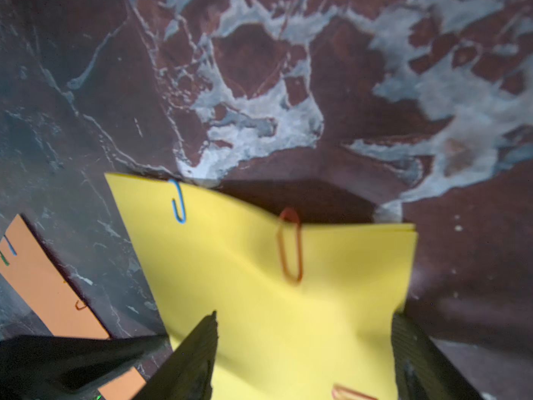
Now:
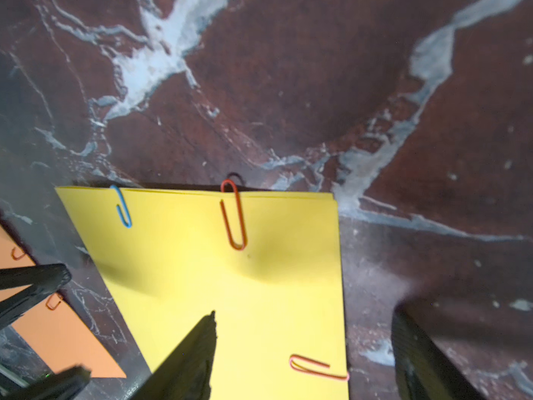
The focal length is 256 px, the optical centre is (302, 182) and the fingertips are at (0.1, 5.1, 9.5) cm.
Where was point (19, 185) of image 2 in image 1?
[83, 257]
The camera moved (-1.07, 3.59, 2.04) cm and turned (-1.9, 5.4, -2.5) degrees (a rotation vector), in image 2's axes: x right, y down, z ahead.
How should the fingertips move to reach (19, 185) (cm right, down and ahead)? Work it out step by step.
In image 1: (83, 257)
Lens distortion: small, but non-square pixels can throw off triangulation
Depth ≈ 15.4 cm
Right of the camera = (x - centre x) × depth / focal length = (19 - 302) × 15.4 / 256 = -17.0 cm
Down from the camera = (y - centre y) × depth / focal length = (185 - 182) × 15.4 / 256 = 0.2 cm
Offset = (right, down, depth) - fingertips = (-17.0, 0.2, 15.4) - (0.1, 5.1, 9.5) = (-17.1, -4.9, 5.9) cm
Between the fingers? no
